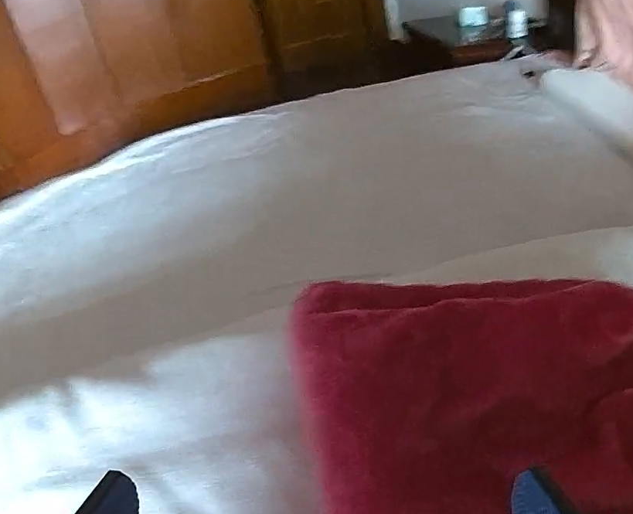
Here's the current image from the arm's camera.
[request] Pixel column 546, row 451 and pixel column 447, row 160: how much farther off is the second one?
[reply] Pixel column 447, row 160 is farther by 53.8 centimetres.
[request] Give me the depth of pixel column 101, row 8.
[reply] Roughly 194.3 centimetres from the viewpoint.
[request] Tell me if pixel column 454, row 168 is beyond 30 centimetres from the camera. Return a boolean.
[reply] True
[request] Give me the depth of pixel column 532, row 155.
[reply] Approximately 75.5 centimetres.
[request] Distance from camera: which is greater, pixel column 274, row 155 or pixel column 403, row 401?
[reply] pixel column 274, row 155
